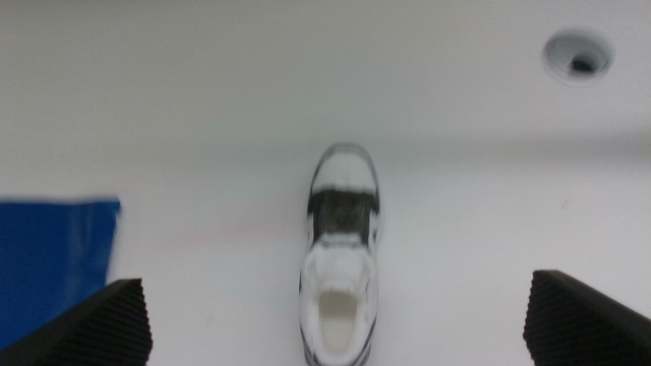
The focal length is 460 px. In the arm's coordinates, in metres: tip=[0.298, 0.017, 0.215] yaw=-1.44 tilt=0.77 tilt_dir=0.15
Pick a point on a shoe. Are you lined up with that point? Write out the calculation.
Shoe: pixel (342, 220)
Spot straight below the gripper: (341, 351)
Error right in the picture ≈ 0.002 m
Error up in the picture ≈ 0.078 m
Picture right, in the arm's axes = (cos(yaw), sin(yaw)) = (cos(-1.44), sin(-1.44)) = (0.130, -0.991)
Picture up, in the arm's axes = (-sin(yaw), cos(yaw)) = (0.991, 0.130)
Move = error right × picture right + error up × picture up = 0.002 × (0.130, -0.991) + 0.078 × (0.991, 0.130) = (0.078, 0.008) m
Target = tip + move = (0.298, 0.017) + (0.078, 0.008) = (0.376, 0.025) m
Distance to move = √(0.078² + 0.008²) = 0.078 m
Lined up (within 0.02 m)? 0.078 ≥ 0.02, so no
